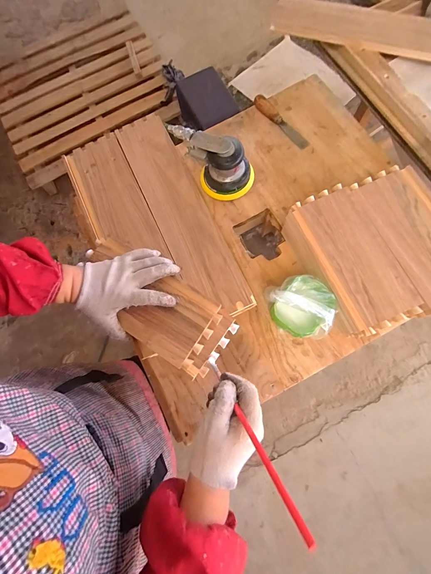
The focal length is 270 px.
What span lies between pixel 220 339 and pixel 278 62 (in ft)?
6.529

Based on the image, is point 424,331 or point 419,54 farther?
point 424,331

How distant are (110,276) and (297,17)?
703 millimetres

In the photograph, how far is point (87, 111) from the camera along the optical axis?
1.594 meters

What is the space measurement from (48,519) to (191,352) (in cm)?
24.3

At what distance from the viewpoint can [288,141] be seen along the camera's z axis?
2.022ft

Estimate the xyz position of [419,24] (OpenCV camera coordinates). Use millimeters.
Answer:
(445, -573, 580)

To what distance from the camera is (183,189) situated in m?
0.494

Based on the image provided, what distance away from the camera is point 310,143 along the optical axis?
0.606m

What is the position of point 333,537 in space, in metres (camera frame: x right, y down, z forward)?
(0.510, 1.081, 1.148)

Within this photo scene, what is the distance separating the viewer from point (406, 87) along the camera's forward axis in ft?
1.800

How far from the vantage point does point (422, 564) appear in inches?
45.96

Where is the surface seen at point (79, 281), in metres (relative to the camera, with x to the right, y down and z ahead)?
(-0.198, -0.008, 0.388)

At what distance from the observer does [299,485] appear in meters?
1.185

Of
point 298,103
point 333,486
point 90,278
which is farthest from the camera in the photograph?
point 333,486

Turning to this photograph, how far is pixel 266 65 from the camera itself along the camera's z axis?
1.672 meters

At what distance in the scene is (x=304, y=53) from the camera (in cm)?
167.2

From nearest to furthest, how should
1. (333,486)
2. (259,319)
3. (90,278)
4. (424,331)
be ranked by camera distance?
1. (90,278)
2. (259,319)
3. (333,486)
4. (424,331)

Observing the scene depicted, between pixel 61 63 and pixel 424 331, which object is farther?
pixel 61 63

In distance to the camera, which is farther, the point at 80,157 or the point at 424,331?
the point at 424,331

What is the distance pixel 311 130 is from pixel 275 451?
4.102 feet

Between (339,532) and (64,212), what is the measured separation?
6.964ft

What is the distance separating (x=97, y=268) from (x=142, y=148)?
0.279 m
